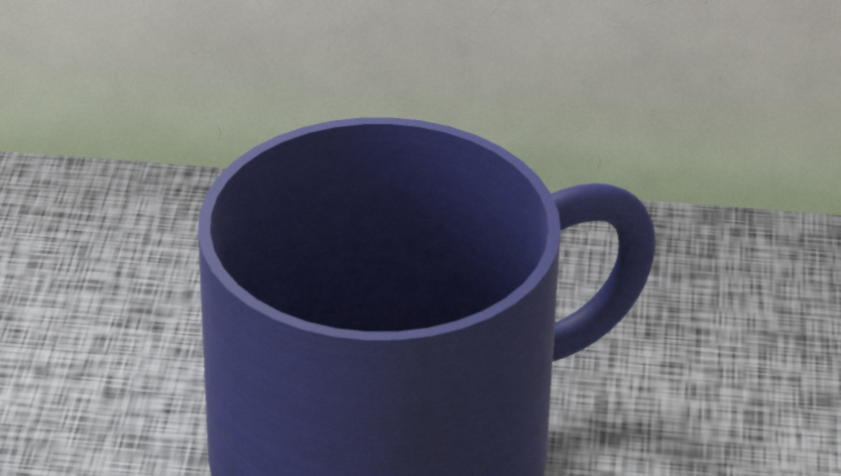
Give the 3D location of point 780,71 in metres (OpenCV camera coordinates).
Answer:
(0.111, -0.051, 0.813)

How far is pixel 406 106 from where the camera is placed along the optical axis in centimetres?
83.6

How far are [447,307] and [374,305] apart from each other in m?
0.021

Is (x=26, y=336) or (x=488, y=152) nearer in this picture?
(x=488, y=152)

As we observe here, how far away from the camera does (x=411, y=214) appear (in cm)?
71.1

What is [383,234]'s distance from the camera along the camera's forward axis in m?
0.716

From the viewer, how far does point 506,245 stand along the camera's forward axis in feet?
2.290

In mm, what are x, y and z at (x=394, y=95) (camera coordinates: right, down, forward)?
(-8, -45, 834)

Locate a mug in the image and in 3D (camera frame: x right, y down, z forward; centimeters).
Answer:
(389, 267), at (-0.9, 0.8, 72.4)

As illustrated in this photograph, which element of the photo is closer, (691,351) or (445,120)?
(691,351)

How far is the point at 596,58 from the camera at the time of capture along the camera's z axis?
0.817 m

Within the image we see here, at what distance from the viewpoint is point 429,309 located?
0.730 metres

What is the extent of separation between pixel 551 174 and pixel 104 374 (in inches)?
7.12

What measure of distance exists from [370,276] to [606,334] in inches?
2.89

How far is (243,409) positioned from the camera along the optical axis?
2.160 ft

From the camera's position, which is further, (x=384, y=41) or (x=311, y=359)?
(x=384, y=41)

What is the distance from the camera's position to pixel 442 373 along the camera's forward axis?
25.01 inches

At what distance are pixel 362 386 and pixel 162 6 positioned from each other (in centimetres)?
22.7
